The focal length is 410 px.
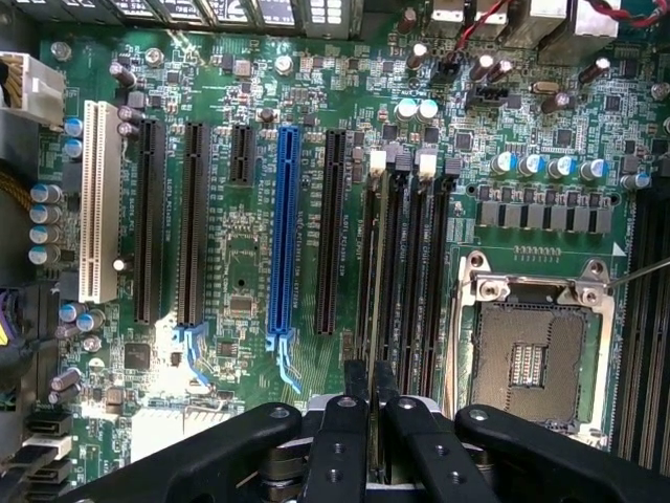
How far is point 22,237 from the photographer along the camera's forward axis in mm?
181

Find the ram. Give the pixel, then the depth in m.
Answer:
(374, 272), 0.184 m

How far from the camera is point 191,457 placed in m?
0.083

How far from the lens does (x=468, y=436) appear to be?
9.8cm

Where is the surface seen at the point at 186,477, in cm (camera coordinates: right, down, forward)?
(-2.8, 4.2, 7.8)

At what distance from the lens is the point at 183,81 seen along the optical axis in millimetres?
182

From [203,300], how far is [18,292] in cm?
7.2

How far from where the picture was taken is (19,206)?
180 mm

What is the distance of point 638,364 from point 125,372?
0.780ft

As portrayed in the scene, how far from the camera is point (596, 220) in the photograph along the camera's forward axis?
7.11 inches

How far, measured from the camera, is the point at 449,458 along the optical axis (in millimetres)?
82

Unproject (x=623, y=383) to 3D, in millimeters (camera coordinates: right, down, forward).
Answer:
(136, 60, 192)

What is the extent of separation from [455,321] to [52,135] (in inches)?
7.66

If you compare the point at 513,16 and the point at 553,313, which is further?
the point at 553,313

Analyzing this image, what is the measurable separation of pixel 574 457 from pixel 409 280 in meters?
0.108

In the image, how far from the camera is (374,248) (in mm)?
185
